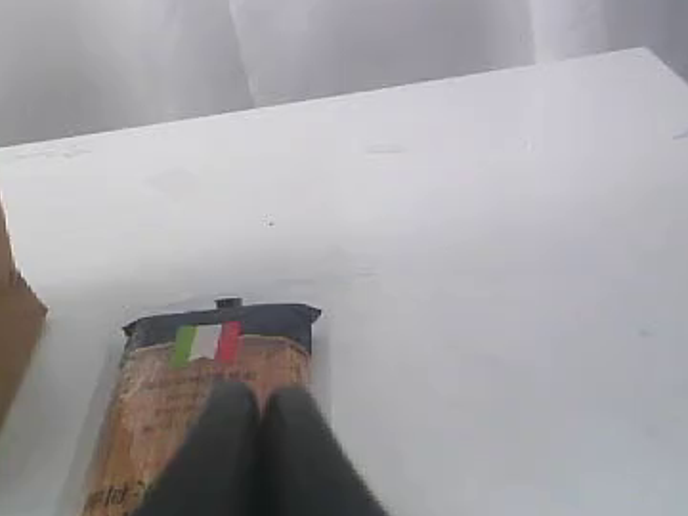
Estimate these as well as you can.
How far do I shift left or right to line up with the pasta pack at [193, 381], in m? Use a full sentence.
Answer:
Lining my fingers up with the pasta pack at [193, 381] takes a sideways move of 0.024 m to the left.
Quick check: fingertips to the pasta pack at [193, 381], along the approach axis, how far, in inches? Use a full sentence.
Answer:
Along the gripper's pointing direction, the pasta pack at [193, 381] lies ahead of the fingertips by 10.3 in.
